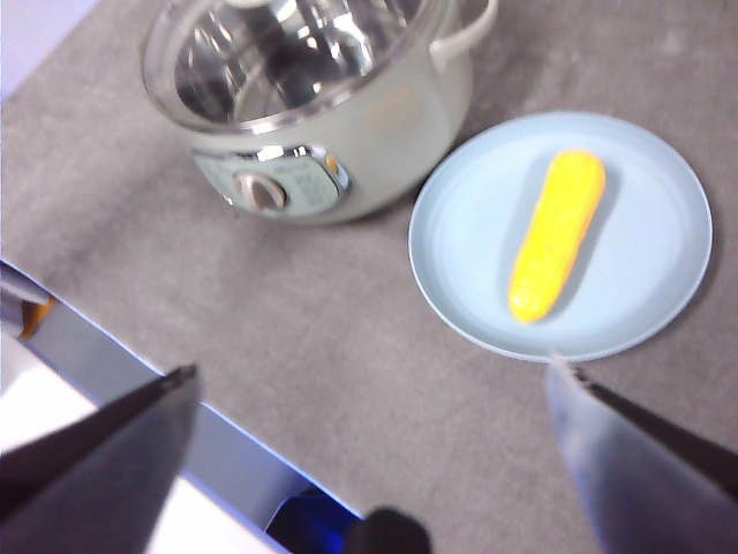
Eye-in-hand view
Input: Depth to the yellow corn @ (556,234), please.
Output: 34.6 centimetres
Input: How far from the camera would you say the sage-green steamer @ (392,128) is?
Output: 36.0 centimetres
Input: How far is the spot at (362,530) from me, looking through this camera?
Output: 13.0 centimetres
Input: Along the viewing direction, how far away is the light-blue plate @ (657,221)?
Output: 36.4 centimetres
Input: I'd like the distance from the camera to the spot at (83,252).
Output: 53.5 centimetres
